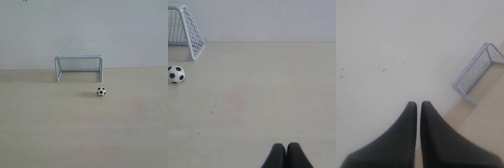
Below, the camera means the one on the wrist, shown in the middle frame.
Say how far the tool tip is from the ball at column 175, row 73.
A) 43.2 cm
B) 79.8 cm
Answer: A
